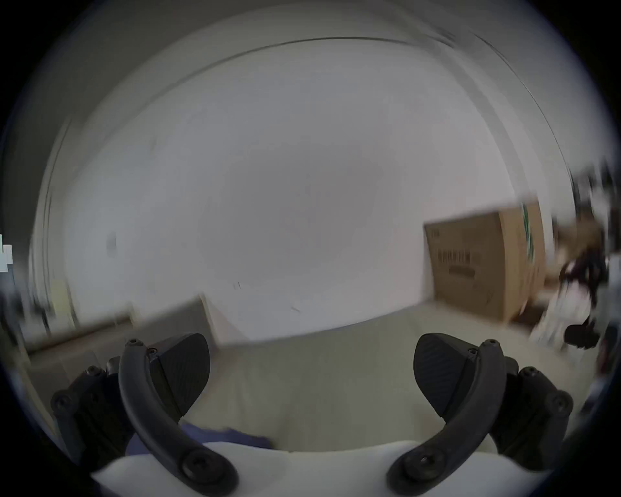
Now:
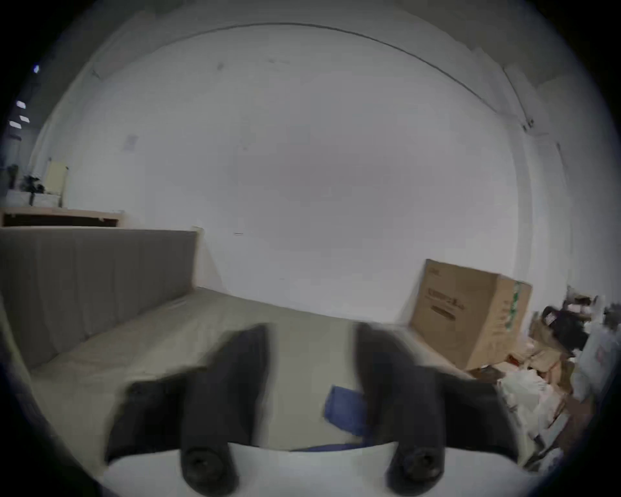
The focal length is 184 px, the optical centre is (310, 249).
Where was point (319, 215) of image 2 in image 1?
[300, 234]
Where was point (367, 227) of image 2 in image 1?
[351, 223]
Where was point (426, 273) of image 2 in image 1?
[429, 239]
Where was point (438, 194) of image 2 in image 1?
[406, 156]
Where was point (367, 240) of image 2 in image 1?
[357, 235]
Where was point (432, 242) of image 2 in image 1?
[422, 206]
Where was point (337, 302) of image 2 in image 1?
[355, 306]
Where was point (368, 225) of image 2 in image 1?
[352, 220]
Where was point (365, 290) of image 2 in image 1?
[377, 282]
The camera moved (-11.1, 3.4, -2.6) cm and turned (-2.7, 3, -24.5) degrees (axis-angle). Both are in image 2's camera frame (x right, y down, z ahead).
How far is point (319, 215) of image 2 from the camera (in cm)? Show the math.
In image 1: (300, 234)
Lens distortion: small
With the camera's turn undone = (300, 234) rotated by (2.7, -3, 24.5) degrees = (300, 221)
Parallax in x = 300 - 319 = -19 px
Pixels from centre = 300 - 310 = -10 px
Depth = (focal length × move right - pixels from centre × move ahead) / parallax = (184 × (-11.1) - (-10) × (-2.6)) / (-19) = (-2042.4 - 26) / (-19) = -2068.4 / (-19) = 108.9 cm
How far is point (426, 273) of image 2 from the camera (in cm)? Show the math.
In image 1: (429, 239)
Lens distortion: too large to triangulate
Depth ≈ 110.5 cm
